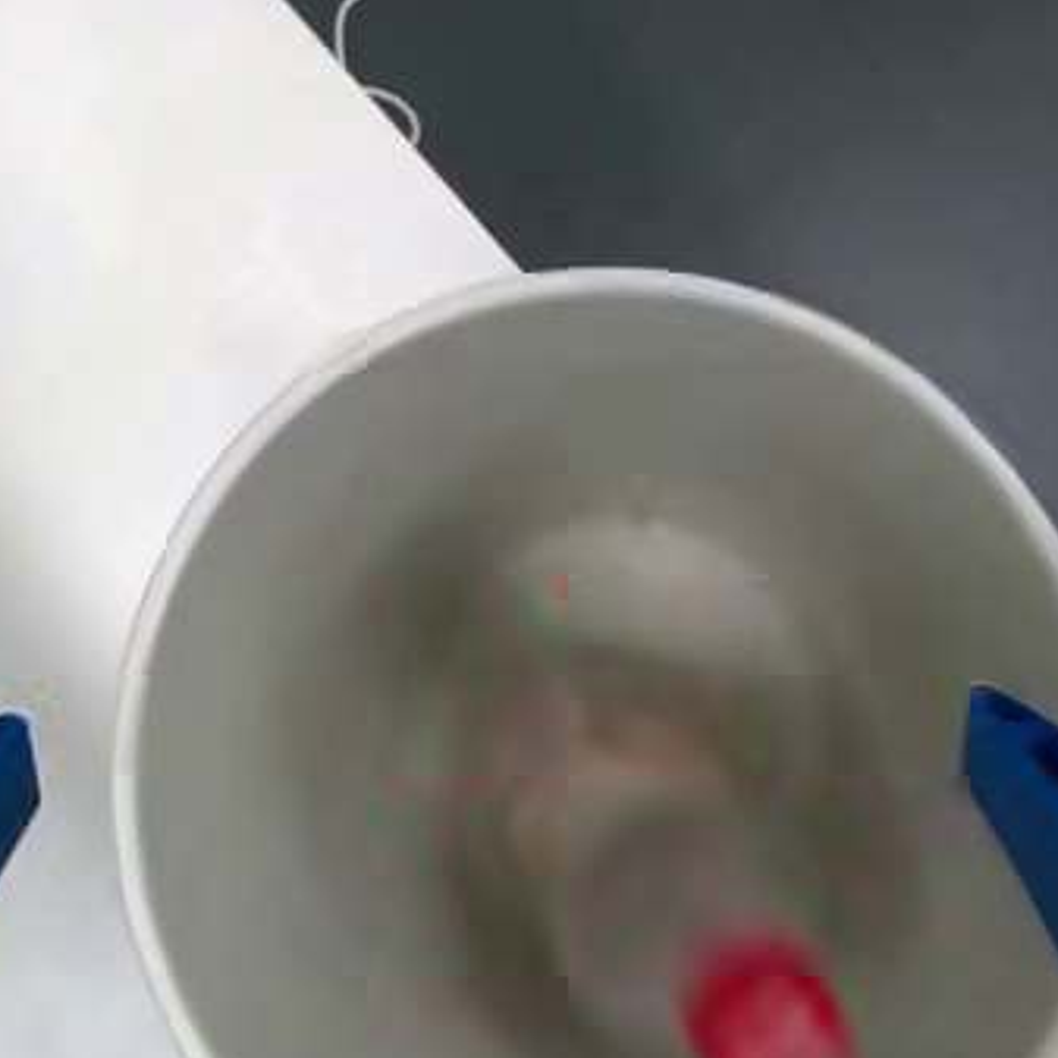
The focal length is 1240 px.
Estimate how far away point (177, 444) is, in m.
0.53
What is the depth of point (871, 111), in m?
1.32
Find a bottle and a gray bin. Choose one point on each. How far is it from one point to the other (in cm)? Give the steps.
Bottle: at (755, 1018), depth ≈ 30.3 cm
Gray bin: at (271, 783), depth ≈ 32.5 cm
Offset across the image ≈ 13.4 cm
Depth offset = 32.5 - 30.3 = 2.2 cm
Total distance = sqrt(offset across the image^2 + depth offset^2) = sqrt(13.4^2 + 2.2^2) = 13.6 cm
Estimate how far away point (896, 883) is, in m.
0.32
